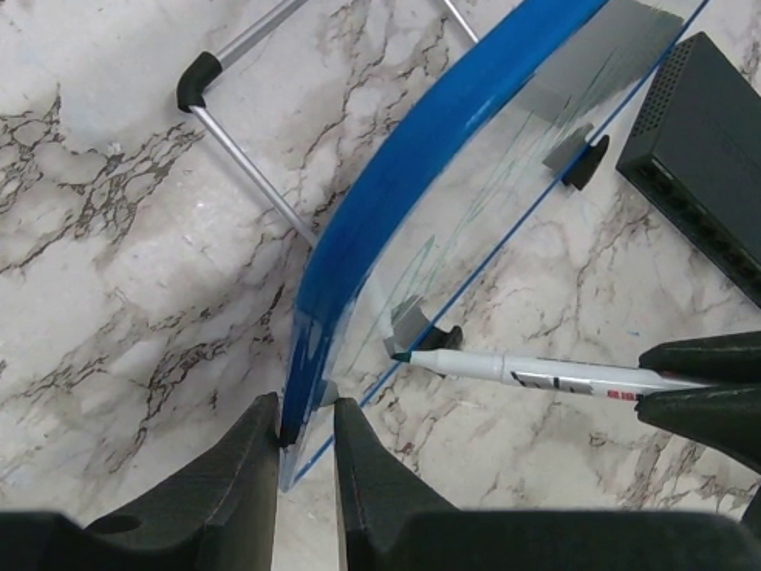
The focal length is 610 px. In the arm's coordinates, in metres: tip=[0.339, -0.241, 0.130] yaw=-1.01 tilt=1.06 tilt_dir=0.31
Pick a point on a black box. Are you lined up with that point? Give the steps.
Black box: pixel (712, 157)
Spot straight below the gripper: (209, 413)
Gap right in the image ≈ 0.286 m
Gap up in the image ≈ 0.150 m
Image right, in the arm's axes = (cos(yaw), sin(yaw)) = (cos(-1.01), sin(-1.01)) = (0.532, -0.847)
Image up, in the arm's axes = (-sin(yaw), cos(yaw)) = (0.847, 0.532)
Move = gap right * image right + gap up * image up = 0.286 * (0.532, -0.847) + 0.150 * (0.847, 0.532) = (0.279, -0.162) m
Target = tip + move = (0.339, -0.241) + (0.279, -0.162) = (0.618, -0.403) m
Length of the move = sqrt(0.279^2 + (-0.162)^2) = 0.323 m
Lined up (within 0.02 m)? 0.323 >= 0.02, so no
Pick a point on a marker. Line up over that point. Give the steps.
Marker: pixel (627, 384)
Spot straight below the gripper: (209, 413)
Gap right in the image ≈ 0.101 m
Gap up in the image ≈ 0.009 m
Image right, in the arm's axes = (cos(yaw), sin(yaw)) = (cos(-1.01), sin(-1.01)) = (0.532, -0.847)
Image up, in the arm's axes = (-sin(yaw), cos(yaw)) = (0.847, 0.532)
Move = gap right * image right + gap up * image up = 0.101 * (0.532, -0.847) + 0.009 * (0.847, 0.532) = (0.061, -0.081) m
Target = tip + move = (0.339, -0.241) + (0.061, -0.081) = (0.400, -0.322) m
Length of the move = sqrt(0.061^2 + (-0.081)^2) = 0.101 m
Already lined up (within 0.02 m)? 0.101 >= 0.02, so no
